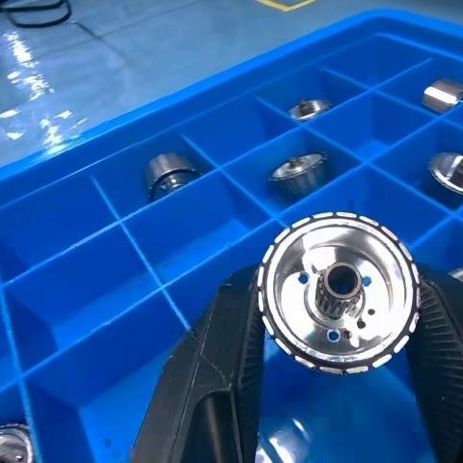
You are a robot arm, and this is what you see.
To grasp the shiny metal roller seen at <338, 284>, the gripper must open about 3.5 cm.
